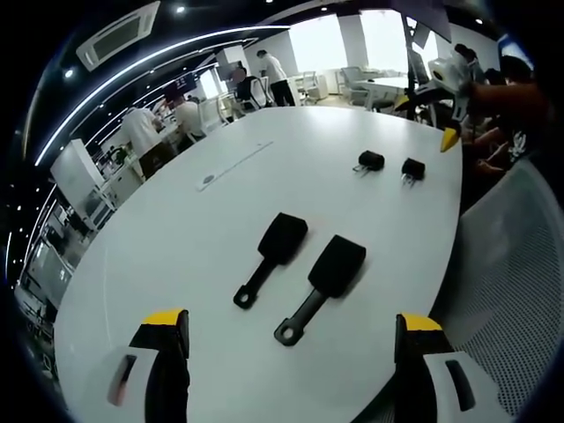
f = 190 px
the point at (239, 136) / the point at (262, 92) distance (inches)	97
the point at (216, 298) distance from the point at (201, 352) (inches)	4
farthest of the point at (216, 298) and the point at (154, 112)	point at (154, 112)
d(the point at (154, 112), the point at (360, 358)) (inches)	153
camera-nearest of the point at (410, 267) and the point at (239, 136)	point at (410, 267)
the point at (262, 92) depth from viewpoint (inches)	97
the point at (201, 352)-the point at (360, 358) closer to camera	point at (360, 358)
